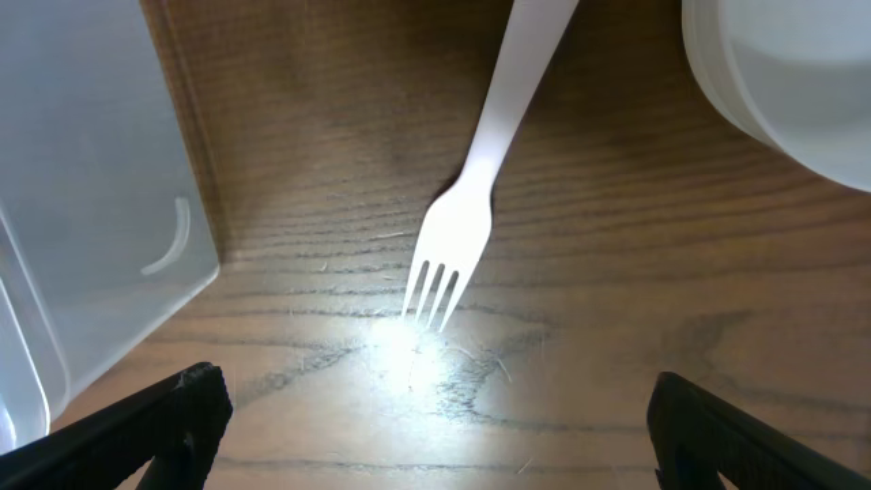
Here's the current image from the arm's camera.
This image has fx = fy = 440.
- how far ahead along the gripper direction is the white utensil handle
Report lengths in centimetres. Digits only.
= 8.9
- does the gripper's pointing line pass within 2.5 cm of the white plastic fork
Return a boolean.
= True
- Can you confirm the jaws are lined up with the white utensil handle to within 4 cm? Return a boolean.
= False
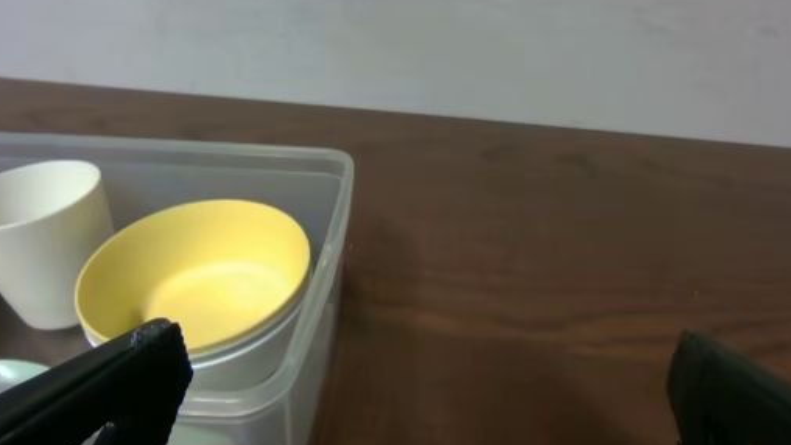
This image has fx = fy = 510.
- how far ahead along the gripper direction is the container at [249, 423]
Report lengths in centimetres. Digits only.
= 6.1
